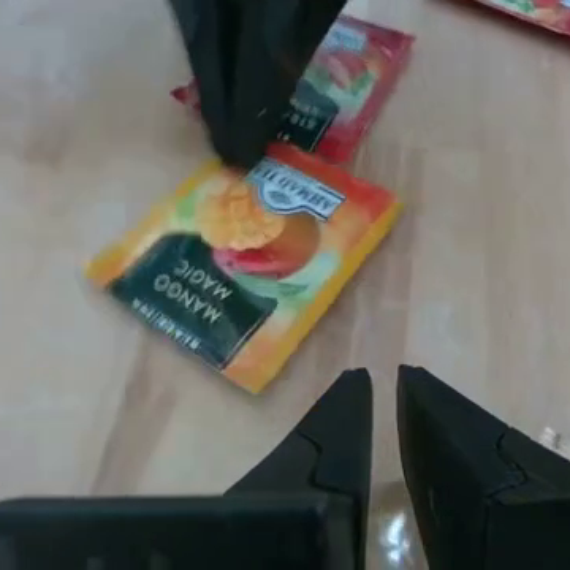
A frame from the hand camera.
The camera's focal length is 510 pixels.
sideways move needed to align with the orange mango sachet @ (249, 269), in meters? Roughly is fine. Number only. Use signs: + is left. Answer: +0.03
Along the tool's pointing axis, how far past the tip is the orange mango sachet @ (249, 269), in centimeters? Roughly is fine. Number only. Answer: 4
